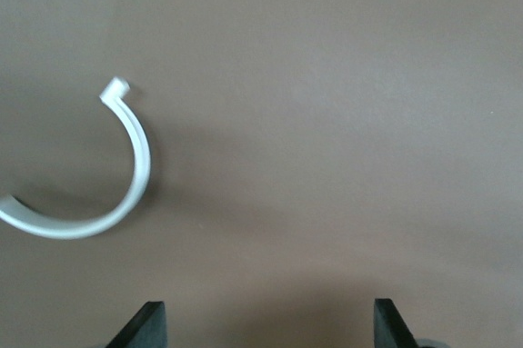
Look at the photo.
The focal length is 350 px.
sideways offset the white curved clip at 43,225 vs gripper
25 cm to the left

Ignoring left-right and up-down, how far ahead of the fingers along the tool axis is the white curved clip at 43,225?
19 cm

